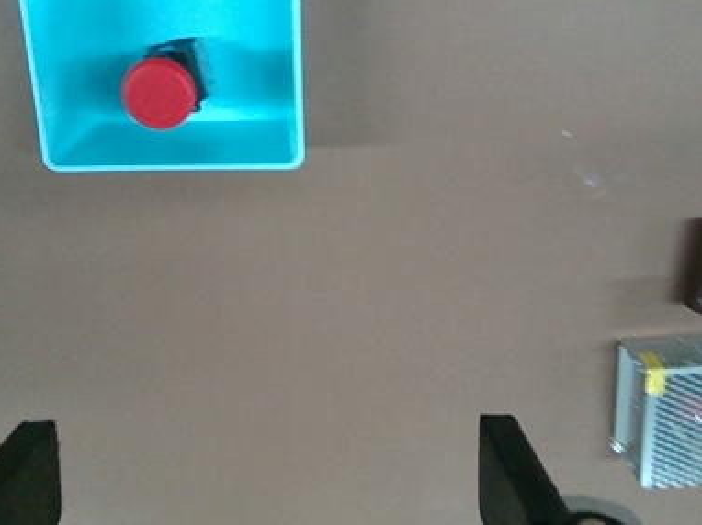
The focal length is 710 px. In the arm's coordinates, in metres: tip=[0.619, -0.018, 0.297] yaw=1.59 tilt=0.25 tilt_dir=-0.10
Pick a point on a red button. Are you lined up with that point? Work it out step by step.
Red button: at (160, 92)
Spot straight below the gripper: (314, 107)
Gap right in the picture ≈ -0.076 m
Gap up in the picture ≈ 0.029 m
Picture right, in the arm's axes = (cos(yaw), sin(yaw)) = (cos(1.59), sin(1.59)) = (-0.019, 1.000)
Picture up, in the arm's axes = (-sin(yaw), cos(yaw)) = (-1.000, -0.019)
Move = gap right · picture right + gap up · picture up = -0.076 · (-0.019, 1.000) + 0.029 · (-1.000, -0.019) = (-0.028, -0.077) m
Target = tip + move = (0.619, -0.018) + (-0.028, -0.077) = (0.591, -0.095) m
Length of the move = √((-0.028)² + (-0.077)²) = 0.082 m
Lined up (within 0.02 m)? 0.082 ≥ 0.02, so no
